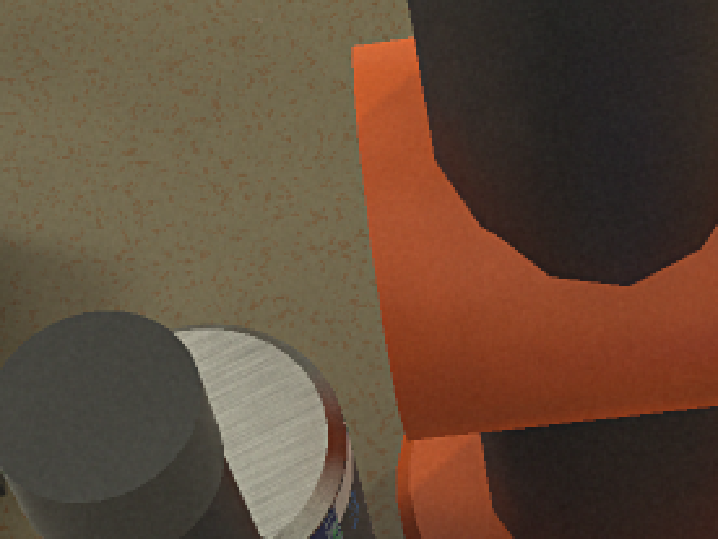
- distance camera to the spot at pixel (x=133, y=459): 27.0 centimeters
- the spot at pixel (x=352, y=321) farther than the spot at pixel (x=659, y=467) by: 14.7 centimeters
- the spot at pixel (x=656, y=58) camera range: 36.1 centimeters
